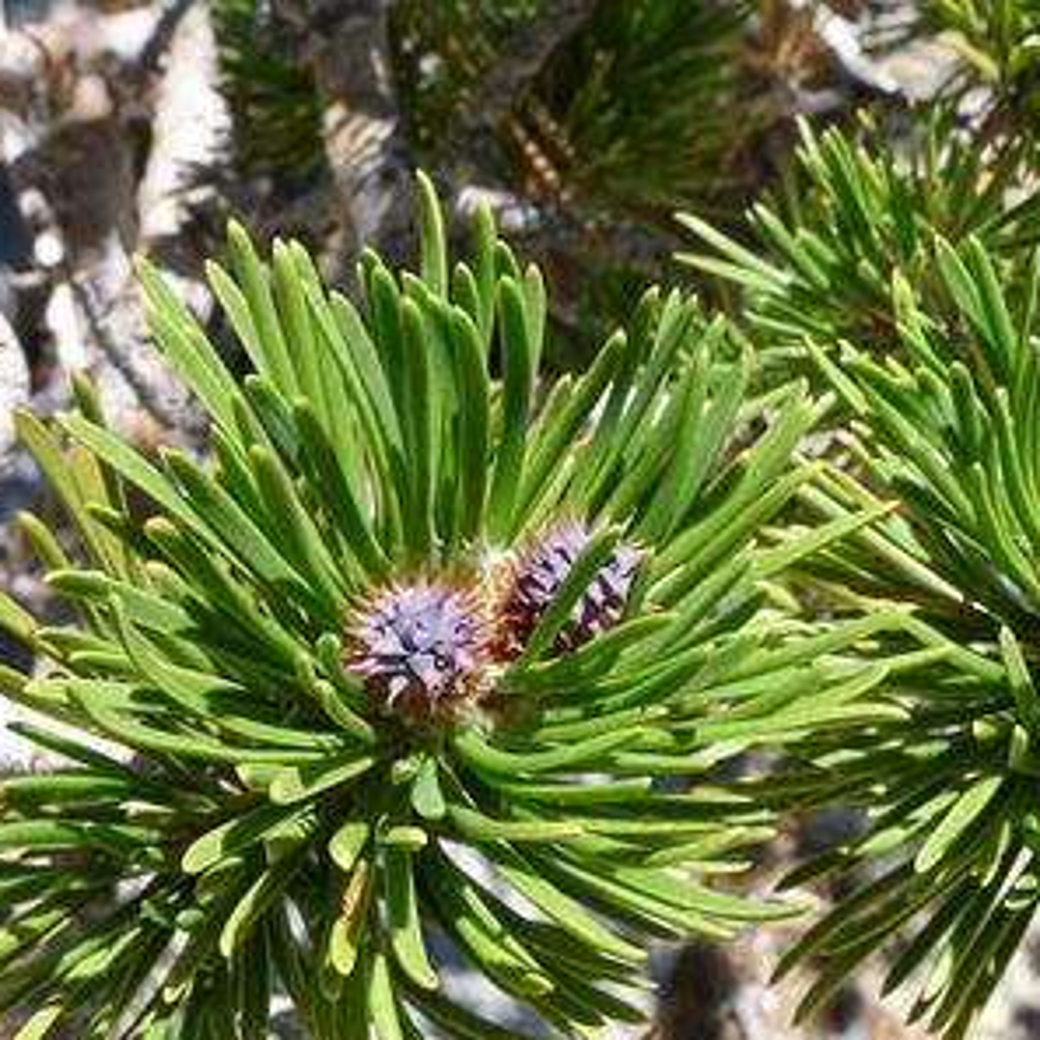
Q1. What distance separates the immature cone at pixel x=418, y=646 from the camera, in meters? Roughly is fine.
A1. about 0.21 meters

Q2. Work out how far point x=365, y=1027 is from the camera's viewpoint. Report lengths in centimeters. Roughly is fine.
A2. about 20 centimeters

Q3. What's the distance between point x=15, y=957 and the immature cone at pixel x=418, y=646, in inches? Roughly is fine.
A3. about 2 inches

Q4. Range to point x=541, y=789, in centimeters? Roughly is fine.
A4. about 20 centimeters

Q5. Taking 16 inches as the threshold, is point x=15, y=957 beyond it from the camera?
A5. no

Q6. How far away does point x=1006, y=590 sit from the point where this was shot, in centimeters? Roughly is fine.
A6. about 24 centimeters

